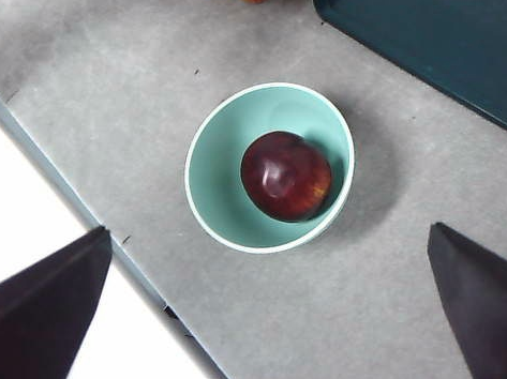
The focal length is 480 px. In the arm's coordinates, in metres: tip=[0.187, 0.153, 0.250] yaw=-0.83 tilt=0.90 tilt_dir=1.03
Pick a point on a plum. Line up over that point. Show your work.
Plum: pixel (287, 175)
Where the gripper would land: (389, 323)
Gap right in the image ≈ -0.048 m
Gap up in the image ≈ 0.086 m
Image right, in the arm's axes = (cos(yaw), sin(yaw)) = (cos(-0.83), sin(-0.83)) = (0.675, -0.738)
Image up, in the arm's axes = (-sin(yaw), cos(yaw)) = (0.738, 0.675)
Move = gap right × image right + gap up × image up = -0.048 × (0.675, -0.738) + 0.086 × (0.738, 0.675) = (0.031, 0.093) m
Goal = tip + move = (0.187, 0.153) + (0.031, 0.093) = (0.218, 0.246) m
Length of the move = √(0.031² + 0.093²) = 0.098 m
Lined up to begin with (within 0.02 m)? 0.098 ≥ 0.02, so no
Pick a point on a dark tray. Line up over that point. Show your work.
Dark tray: pixel (475, 9)
Where the gripper would land: (389, 323)
Gap right in the image ≈ 0.092 m
Gap up in the image ≈ 0.224 m
Image right, in the arm's axes = (cos(yaw), sin(yaw)) = (cos(-0.83), sin(-0.83)) = (0.675, -0.738)
Image up, in the arm's axes = (-sin(yaw), cos(yaw)) = (0.738, 0.675)
Move = gap right × image right + gap up × image up = 0.092 × (0.675, -0.738) + 0.224 × (0.738, 0.675) = (0.227, 0.083) m
Goal = tip + move = (0.187, 0.153) + (0.227, 0.083) = (0.414, 0.236) m
Length of the move = √(0.227² + 0.083²) = 0.242 m
Lined up to begin with (within 0.02 m)? 0.242 ≥ 0.02, so no
